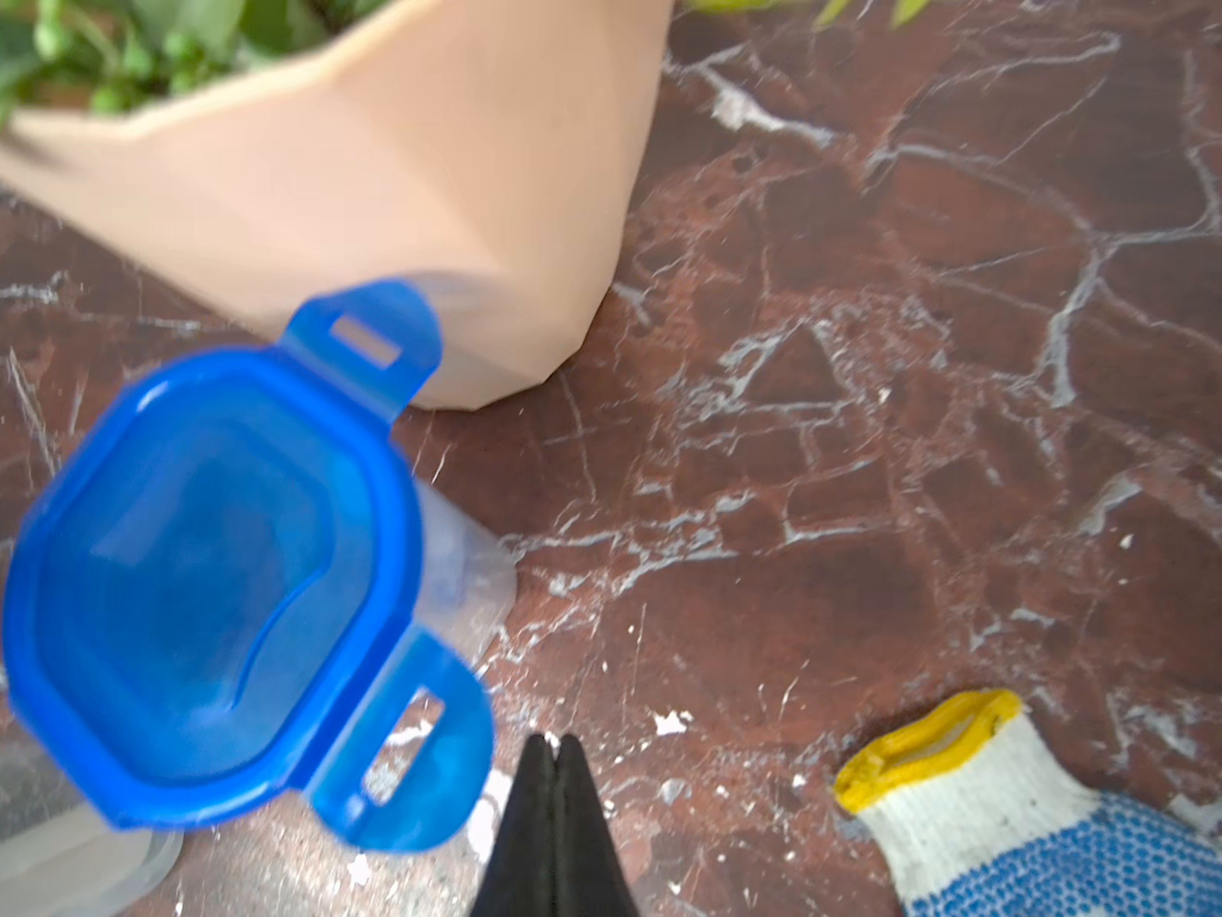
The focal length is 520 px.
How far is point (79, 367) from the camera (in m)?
0.30
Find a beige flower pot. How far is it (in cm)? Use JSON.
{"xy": [429, 154], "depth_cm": 9.8}
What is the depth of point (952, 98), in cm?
26.6
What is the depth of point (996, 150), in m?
0.26
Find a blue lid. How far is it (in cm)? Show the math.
Position in the image: (221, 660)
Edge pixels: (3, 619), (420, 563)
Apparent span = √((420 − 3)² + (619 − 563)²) = 421 px
Actual span ≈ 8.6 cm
Depth = focal length × actual span / apparent span = 520 × 8.6 / 421 = 10.6 cm
